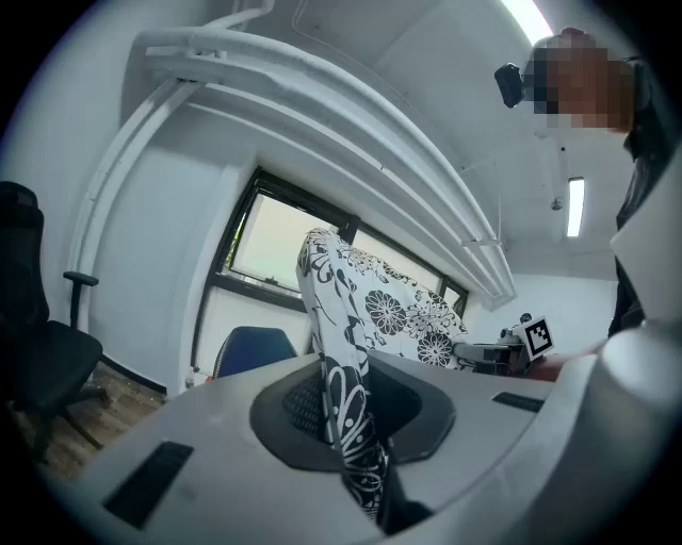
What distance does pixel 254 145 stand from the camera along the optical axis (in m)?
0.736

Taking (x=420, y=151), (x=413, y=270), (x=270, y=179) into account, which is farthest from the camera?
(x=413, y=270)

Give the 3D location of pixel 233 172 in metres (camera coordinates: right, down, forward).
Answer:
(-0.606, -0.559, 0.715)

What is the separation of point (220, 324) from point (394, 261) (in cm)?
164.1

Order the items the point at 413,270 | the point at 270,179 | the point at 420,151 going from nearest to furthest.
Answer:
the point at 420,151 < the point at 270,179 < the point at 413,270

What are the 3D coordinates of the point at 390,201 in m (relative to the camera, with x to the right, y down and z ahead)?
(0.375, -0.554, 1.168)

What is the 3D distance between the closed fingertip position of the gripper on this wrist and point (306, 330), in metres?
1.287

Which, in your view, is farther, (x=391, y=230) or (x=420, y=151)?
(x=391, y=230)

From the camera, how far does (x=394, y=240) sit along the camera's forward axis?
4.938 feet

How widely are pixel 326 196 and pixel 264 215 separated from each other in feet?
1.669

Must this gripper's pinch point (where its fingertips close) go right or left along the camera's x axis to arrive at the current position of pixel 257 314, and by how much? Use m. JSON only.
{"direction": "left", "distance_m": 0.651}

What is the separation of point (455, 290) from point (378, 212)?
1.776 meters

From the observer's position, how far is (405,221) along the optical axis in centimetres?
125.2

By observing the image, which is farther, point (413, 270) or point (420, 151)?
point (413, 270)

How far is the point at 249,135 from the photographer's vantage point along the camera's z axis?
71.3cm

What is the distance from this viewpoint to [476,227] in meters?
1.098

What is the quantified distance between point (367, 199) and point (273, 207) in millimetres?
727

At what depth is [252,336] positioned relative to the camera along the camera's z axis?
644 millimetres

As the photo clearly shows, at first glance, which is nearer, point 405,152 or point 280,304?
point 405,152

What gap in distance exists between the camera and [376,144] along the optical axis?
760 mm

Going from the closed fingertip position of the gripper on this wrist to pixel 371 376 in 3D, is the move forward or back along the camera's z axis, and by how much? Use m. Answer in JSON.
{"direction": "back", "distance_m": 0.026}

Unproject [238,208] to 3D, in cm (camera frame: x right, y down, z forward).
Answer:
(-71.5, -44.4, 94.9)

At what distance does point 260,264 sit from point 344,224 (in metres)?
0.775

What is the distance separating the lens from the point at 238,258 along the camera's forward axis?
1164mm

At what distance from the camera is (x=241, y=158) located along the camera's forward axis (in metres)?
0.718

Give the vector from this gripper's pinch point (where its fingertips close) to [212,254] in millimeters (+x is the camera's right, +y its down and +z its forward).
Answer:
(-846, -167, 763)

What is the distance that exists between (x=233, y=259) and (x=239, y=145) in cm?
82.2
